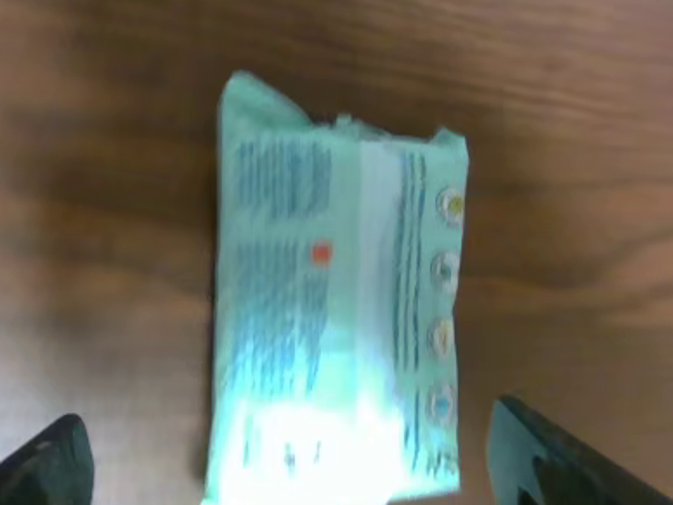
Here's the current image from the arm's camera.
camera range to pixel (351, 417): 14.0 cm.
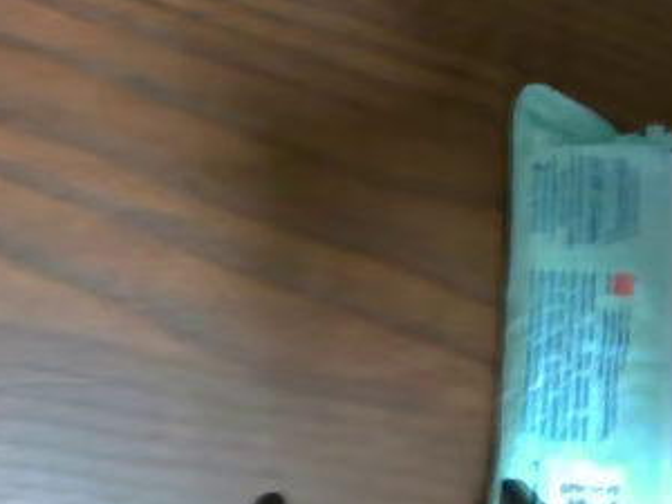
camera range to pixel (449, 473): 18.8 cm.
